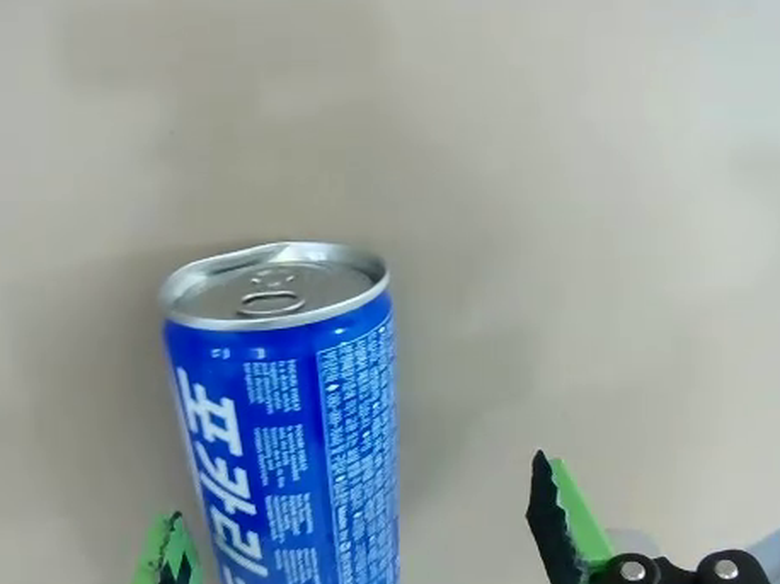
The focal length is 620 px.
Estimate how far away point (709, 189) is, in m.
0.20
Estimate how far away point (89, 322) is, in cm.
15.3
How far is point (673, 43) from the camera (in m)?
0.17
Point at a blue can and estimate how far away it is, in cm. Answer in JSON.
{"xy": [286, 458], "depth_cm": 12.6}
